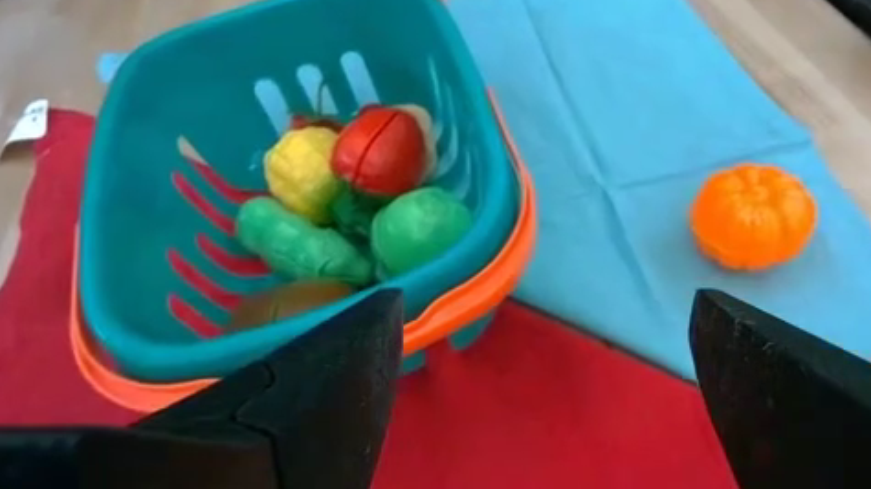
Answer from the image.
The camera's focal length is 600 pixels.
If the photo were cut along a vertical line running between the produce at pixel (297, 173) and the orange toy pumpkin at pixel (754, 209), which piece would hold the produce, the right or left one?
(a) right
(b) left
b
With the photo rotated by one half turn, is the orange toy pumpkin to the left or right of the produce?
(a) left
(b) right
a
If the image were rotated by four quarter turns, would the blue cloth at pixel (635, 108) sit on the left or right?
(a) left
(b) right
b
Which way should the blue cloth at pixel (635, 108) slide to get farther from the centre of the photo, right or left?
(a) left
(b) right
b
